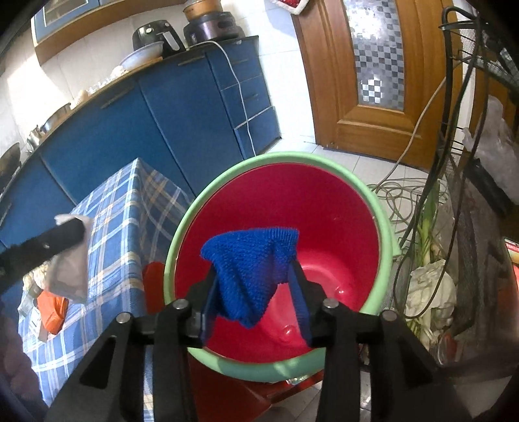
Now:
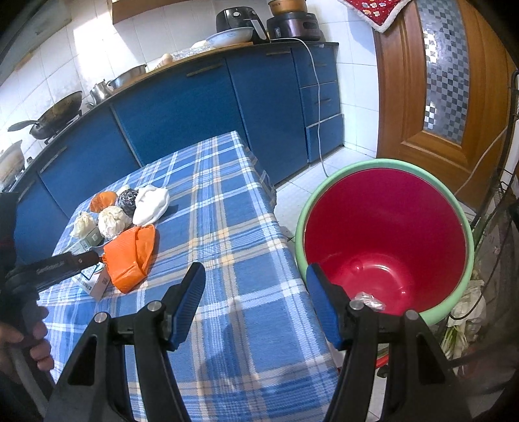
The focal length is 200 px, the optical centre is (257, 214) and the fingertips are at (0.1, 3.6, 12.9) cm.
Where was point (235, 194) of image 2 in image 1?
[113, 235]
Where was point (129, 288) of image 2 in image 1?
[56, 330]
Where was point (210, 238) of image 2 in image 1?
[93, 282]
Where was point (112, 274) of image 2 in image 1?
[43, 320]
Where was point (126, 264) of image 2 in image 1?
[49, 311]
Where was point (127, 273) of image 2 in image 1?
[51, 318]
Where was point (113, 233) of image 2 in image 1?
[44, 285]
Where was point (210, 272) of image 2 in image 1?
[89, 314]
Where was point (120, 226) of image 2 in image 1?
[47, 277]
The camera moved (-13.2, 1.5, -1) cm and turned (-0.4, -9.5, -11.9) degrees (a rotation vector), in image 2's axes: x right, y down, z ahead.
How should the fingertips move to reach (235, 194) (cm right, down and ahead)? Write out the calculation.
Match in image 1: (113, 235)
Lens distortion: too large to triangulate
Depth by eye ≈ 26.4 cm
Right of the camera = (x - centre x) * depth / focal length = (235 - 257) * 26.4 / 200 = -2.9 cm
Down from the camera = (y - centre y) * depth / focal length = (194 - 214) * 26.4 / 200 = -2.6 cm
From the fingertips = (right, down, depth) - fingertips = (-2.9, -2.6, 26.4) - (0.1, 3.6, 12.9) = (-3.0, -6.2, 13.5) cm
Between the fingers? no
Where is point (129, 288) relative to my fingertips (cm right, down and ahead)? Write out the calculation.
Match in image 1: (56, 330)
Lens distortion: too large to triangulate
Depth by eye ≈ 18.3 cm
Right of the camera ≈ -14.6 cm
Down from the camera ≈ 8.4 cm
From the fingertips = (right, down, depth) - fingertips = (-14.6, 8.4, 18.3) - (0.1, 3.6, 12.9) = (-14.7, 4.8, 5.4) cm
Between the fingers? no
